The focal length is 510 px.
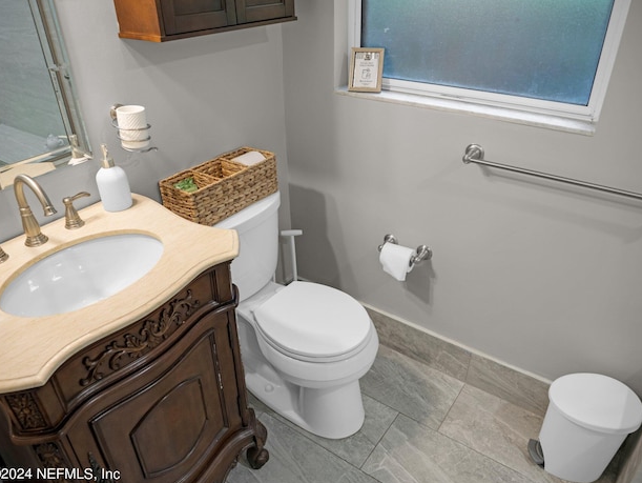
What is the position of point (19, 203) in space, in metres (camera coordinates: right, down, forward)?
(-0.77, -0.10, 1.30)

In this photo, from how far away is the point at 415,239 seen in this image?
2023 mm

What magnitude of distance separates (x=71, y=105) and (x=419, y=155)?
1.15 m

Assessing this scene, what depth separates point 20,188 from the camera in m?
1.28

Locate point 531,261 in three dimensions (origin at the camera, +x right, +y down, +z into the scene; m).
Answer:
(0.74, 0.07, 1.77)

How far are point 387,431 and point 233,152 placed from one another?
1232 mm

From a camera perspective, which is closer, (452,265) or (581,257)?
(581,257)

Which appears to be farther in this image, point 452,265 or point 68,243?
point 452,265

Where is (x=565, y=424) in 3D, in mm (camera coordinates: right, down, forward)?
(805, 601, 1653)

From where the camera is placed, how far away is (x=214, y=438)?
5.10 feet

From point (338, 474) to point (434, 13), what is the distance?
164 cm

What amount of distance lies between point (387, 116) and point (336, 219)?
0.55 meters

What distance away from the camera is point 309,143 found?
214 centimetres

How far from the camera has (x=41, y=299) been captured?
130 centimetres

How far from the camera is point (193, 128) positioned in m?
1.79

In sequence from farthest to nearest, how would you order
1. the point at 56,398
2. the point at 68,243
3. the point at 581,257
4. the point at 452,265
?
the point at 452,265 > the point at 581,257 > the point at 68,243 > the point at 56,398

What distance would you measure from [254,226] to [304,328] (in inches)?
15.7

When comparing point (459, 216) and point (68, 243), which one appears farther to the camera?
point (459, 216)

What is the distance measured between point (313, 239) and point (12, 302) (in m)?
1.36

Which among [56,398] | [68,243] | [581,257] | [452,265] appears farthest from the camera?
[452,265]

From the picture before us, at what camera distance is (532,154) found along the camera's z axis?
1.62 meters

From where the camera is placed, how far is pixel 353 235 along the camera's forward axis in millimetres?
2216

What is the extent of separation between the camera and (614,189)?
1.48 m
